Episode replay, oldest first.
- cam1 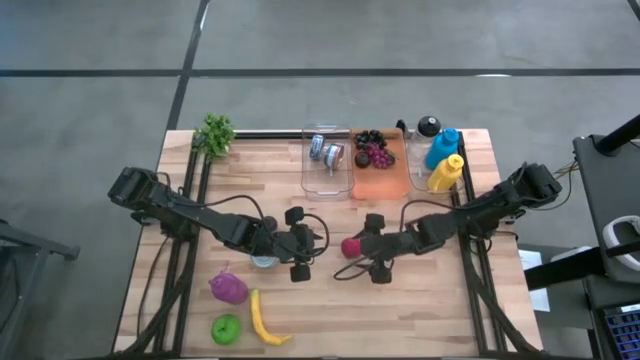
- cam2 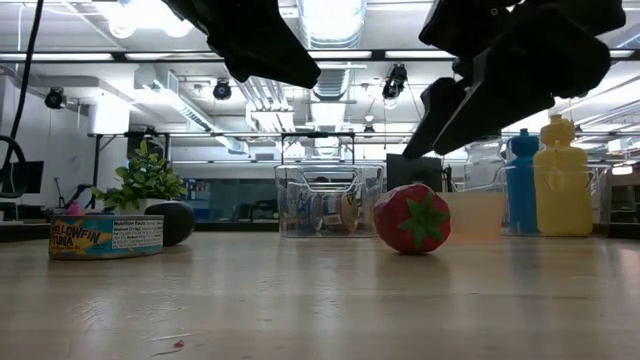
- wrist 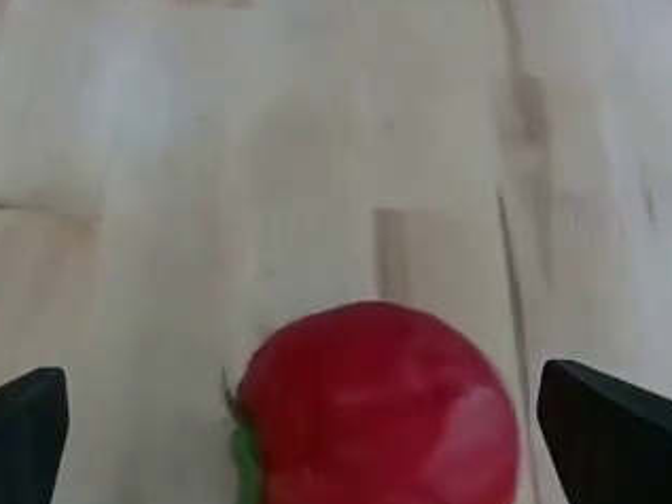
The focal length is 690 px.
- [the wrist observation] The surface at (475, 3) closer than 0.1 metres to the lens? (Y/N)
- N
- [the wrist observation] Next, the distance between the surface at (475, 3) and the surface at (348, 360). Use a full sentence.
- The direct distance between the surface at (475, 3) and the surface at (348, 360) works out to 0.193 metres.
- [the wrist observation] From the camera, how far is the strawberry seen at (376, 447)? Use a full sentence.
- The distance between the lens and the strawberry seen at (376, 447) is 0.133 metres.
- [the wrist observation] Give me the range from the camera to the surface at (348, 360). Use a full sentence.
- Along the camera's viewing axis, the surface at (348, 360) is 0.143 metres out.
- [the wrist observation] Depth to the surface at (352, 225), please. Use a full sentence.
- Judging by eye, the surface at (352, 225) is 0.226 metres from the camera.
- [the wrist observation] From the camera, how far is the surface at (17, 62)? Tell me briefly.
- The surface at (17, 62) sits 0.226 metres from the camera.
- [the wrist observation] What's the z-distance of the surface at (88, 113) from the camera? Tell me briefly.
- The depth of the surface at (88, 113) is 0.223 metres.
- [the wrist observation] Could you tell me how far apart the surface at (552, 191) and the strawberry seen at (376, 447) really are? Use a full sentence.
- The surface at (552, 191) and the strawberry seen at (376, 447) are 0.147 metres apart.
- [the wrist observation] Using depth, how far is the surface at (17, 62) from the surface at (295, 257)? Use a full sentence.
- The straight-line distance between the surface at (17, 62) and the surface at (295, 257) is 0.116 metres.
